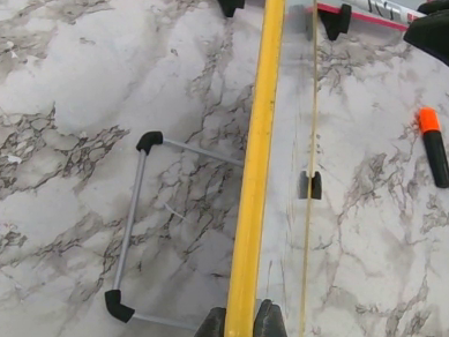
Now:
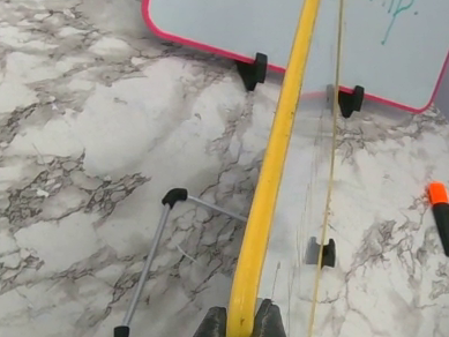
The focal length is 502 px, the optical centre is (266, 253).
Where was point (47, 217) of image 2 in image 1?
[23, 186]
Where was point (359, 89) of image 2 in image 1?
[346, 8]
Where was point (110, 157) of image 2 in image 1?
[83, 110]
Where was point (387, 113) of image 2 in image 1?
[374, 32]
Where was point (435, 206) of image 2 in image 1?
[425, 133]
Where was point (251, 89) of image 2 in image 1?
[229, 15]
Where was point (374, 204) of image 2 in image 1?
[364, 137]
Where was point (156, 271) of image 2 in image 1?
[145, 234]
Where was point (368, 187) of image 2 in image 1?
[358, 119]
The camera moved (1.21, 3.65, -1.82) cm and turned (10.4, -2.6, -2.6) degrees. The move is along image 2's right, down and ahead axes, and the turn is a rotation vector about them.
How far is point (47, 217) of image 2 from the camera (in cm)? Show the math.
In image 1: (23, 186)
Lens distortion: small
With the camera's turn undone = (23, 186) rotated by (-10.4, 2.6, 2.6) degrees = (54, 268)
Disparity in y = 268 - 217 = 51 px
Pixels from centre = 268 - 253 = 15 px
Depth = (focal length * move down - pixels from centre * move ahead) / disparity = (502 * 3.65 - 15 * (-1.82)) / 51 = (1832.3 - (-27.3)) / 51 = 1859.6 / 51 = 36.5 cm
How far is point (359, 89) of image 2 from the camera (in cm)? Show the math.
In image 1: (346, 8)
Lens distortion: small
With the camera's turn undone = (346, 8) rotated by (-10.4, 2.6, 2.6) degrees = (372, 115)
Disparity in y = 115 - 89 = 26 px
Pixels from centre = 115 - 253 = -138 px
Depth = (focal length * move down - pixels from centre * move ahead) / disparity = (502 * 3.65 - (-138) * (-1.82)) / 26 = (1832.3 - 251.16) / 26 = 1581.14 / 26 = 60.8 cm
